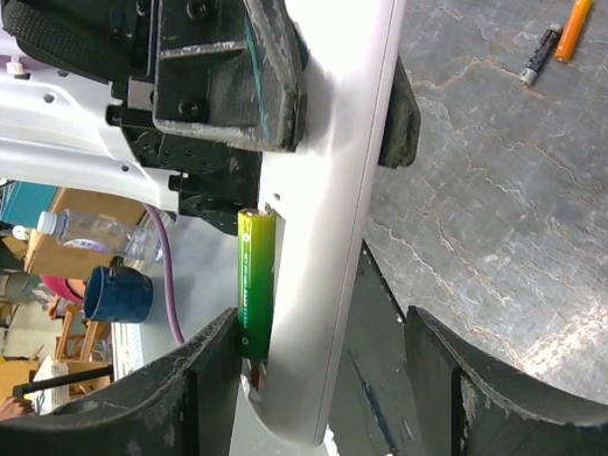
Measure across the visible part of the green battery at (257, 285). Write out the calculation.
Physical span: about 4.3 cm
Opposite edges: (257, 210), (257, 360)
Apparent span = 360 - 210 = 150 px
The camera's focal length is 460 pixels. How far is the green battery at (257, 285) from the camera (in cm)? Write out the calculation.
Depth = focal length * physical span / apparent span = 460 * 4.3 / 150 = 13.2 cm
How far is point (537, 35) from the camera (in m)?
0.33
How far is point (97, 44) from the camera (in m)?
0.21
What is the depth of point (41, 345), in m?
4.02
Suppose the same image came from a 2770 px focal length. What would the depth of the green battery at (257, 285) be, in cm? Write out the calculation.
Depth = focal length * physical span / apparent span = 2770 * 4.3 / 150 = 79.4 cm
